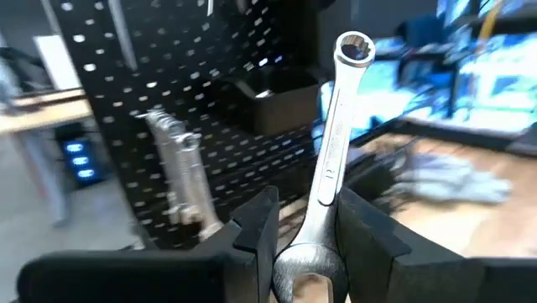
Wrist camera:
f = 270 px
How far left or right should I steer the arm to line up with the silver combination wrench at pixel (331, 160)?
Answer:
From here, 0.5 inches right.
